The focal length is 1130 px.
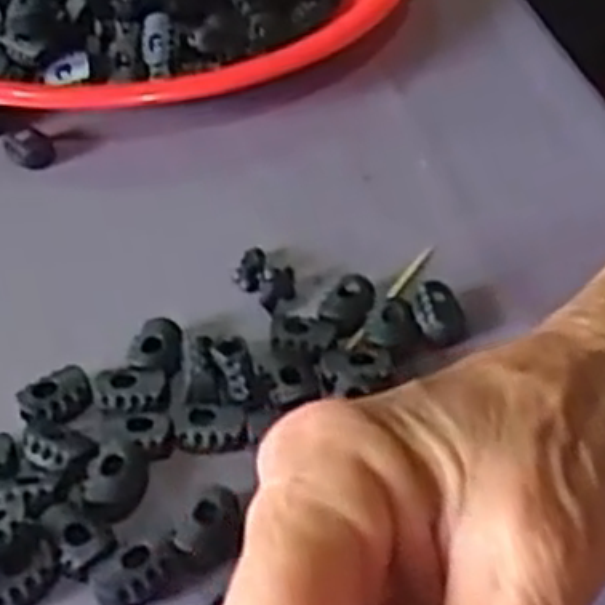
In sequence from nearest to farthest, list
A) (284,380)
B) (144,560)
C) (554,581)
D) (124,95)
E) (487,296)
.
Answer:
(554,581) < (144,560) < (284,380) < (487,296) < (124,95)

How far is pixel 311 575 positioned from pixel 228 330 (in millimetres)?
189

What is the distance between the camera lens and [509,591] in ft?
0.626

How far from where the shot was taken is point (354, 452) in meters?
0.203

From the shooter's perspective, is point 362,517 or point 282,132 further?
point 282,132

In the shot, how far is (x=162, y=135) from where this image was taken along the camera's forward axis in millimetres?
453

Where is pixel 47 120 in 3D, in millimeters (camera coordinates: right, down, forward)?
(-101, -72, 447)

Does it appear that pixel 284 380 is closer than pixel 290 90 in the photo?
Yes

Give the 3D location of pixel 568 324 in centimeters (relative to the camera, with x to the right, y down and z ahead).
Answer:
(5.8, 0.5, 24.4)

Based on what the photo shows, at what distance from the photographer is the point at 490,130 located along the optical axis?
46.1cm

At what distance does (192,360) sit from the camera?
0.341 meters

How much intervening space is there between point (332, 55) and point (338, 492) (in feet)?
0.978

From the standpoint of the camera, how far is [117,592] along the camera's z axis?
0.963 feet

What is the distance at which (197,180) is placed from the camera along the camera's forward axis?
0.447m

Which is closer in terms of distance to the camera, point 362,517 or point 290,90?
point 362,517

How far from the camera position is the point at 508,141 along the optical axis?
0.455m

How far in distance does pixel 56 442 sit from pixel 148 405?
3.0cm

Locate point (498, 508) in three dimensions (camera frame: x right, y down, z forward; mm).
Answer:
(34, 36, 199)

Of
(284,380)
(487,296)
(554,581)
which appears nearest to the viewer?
(554,581)

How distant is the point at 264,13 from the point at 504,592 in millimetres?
339

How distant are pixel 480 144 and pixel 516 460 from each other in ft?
0.887

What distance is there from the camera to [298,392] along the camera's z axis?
0.344 meters

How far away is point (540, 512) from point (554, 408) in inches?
0.98
